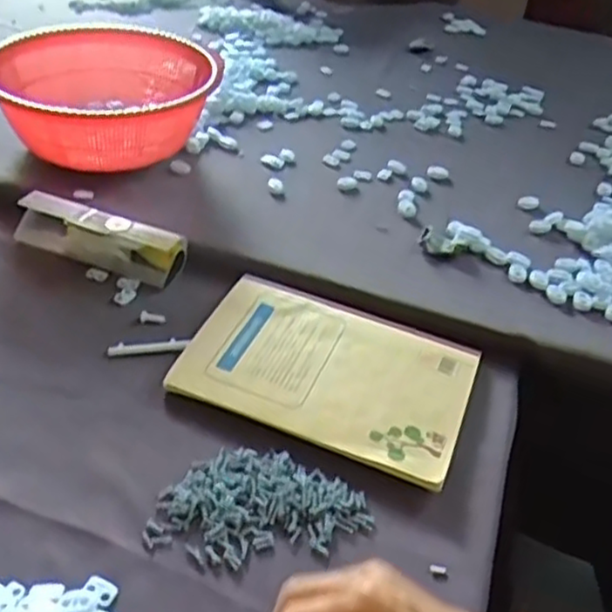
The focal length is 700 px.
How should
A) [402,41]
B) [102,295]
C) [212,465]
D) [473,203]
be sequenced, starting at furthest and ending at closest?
[402,41] → [473,203] → [102,295] → [212,465]

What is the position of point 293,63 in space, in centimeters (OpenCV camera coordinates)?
(-1.9, -35.6, 102.3)

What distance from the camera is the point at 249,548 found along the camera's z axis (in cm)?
42.6

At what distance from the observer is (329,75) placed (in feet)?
3.337

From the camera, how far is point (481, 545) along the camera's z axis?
1.480 ft

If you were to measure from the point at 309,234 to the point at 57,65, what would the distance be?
0.361 metres

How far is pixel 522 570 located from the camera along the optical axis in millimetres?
790

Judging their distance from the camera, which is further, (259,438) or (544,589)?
(544,589)

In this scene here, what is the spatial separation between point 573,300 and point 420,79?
0.514 metres

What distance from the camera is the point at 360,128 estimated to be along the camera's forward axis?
873 mm

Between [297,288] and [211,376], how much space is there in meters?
0.129

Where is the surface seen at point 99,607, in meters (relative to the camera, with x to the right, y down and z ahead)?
(-0.114, 0.166, 0.386)

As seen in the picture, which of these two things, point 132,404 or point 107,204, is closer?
point 132,404

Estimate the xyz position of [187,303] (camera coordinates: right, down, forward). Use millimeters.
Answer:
(-102, -2, 597)

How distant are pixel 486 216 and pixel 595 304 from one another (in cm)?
15.9

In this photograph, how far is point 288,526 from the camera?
0.440 m

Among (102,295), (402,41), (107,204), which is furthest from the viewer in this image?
(402,41)

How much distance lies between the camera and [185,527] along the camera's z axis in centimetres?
43.2

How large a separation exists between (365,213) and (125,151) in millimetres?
252

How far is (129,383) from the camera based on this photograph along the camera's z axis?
51.9cm

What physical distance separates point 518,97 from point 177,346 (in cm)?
67.3

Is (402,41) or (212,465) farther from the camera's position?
(402,41)

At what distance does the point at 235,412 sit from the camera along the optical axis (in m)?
0.497
